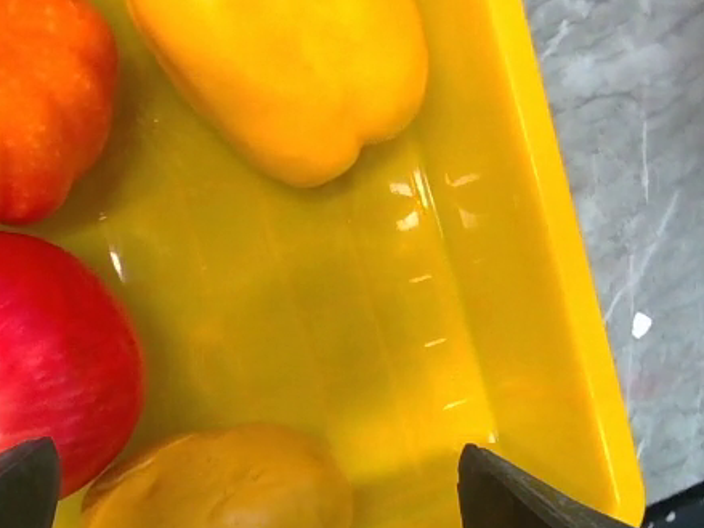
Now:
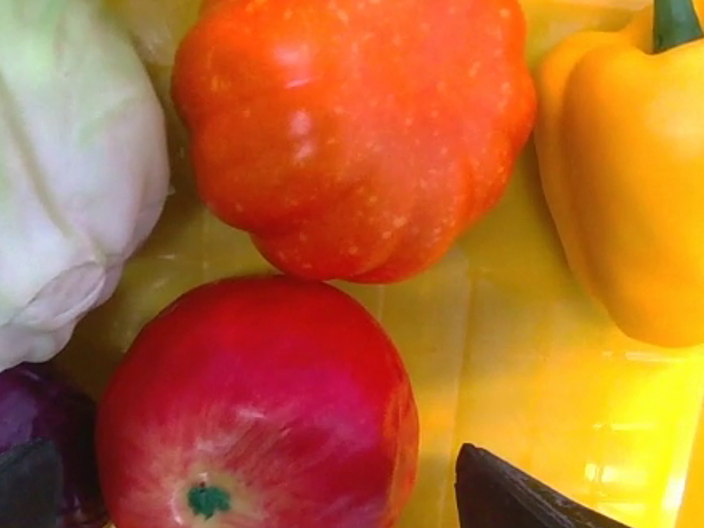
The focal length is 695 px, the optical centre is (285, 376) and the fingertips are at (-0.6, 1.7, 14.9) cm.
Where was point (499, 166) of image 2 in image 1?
[73, 73]
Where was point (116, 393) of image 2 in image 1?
out of view
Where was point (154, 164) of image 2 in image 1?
out of view
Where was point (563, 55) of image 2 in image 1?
out of view
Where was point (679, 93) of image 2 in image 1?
out of view
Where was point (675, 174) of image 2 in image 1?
[205, 24]
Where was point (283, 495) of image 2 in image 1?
out of view
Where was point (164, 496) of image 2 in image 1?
out of view
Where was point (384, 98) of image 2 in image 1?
out of view
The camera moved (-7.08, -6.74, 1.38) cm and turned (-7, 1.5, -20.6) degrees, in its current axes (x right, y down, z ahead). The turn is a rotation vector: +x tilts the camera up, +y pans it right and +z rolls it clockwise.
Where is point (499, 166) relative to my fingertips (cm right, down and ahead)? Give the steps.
In image 1: (73, 73)
Lens distortion: small
Corrected for the turn = (73, 73) rotated by (7, -1.5, 20.6) degrees = (183, -100)
Parallax in x = 183 - 499 = -316 px
Pixels from centre = 183 - 285 = -102 px
Depth = (focal length * move right - pixels from centre * move ahead) / parallax = (695 * (-7.08) - (-102) * 1.38) / (-316) = (-4920.6 - (-140.76)) / (-316) = -4779.84 / (-316) = 15.1 cm
Right of the camera = (x - centre x) * depth / focal length = (499 - 285) * 15.1 / 695 = 4.6 cm
Down from the camera = (y - centre y) * depth / focal length = (166 - 376) * 15.1 / 695 = -4.6 cm
Offset = (right, down, depth) - fingertips = (4.6, -4.6, 15.1) - (-0.6, 1.7, 14.9) = (5.2, -6.3, 0.2) cm
Between the fingers? no
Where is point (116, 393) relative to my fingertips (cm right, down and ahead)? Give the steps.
In image 1: out of view, so can't triangulate
Depth by eye ~ 14.9 cm
Right of the camera = (x - centre x) * depth / focal length = (116 - 285) * 14.9 / 695 = -3.6 cm
Down from the camera = (y - centre y) * depth / focal length = (393 - 376) * 14.9 / 695 = 0.4 cm
Offset = (right, down, depth) - fingertips = (-3.6, 0.4, 14.9) - (-0.6, 1.7, 14.9) = (-3.0, -1.3, 0.0) cm
Between the fingers? maybe
